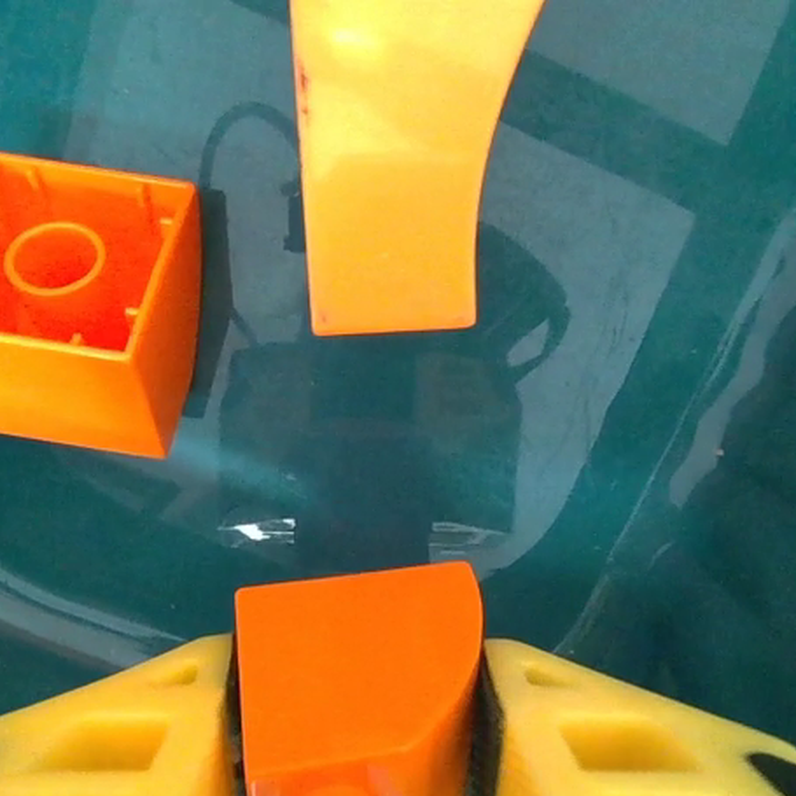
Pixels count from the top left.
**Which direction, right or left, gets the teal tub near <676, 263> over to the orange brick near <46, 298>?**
left

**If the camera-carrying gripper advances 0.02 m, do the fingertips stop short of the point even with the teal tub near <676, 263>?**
yes

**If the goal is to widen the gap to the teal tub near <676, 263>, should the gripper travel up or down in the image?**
down

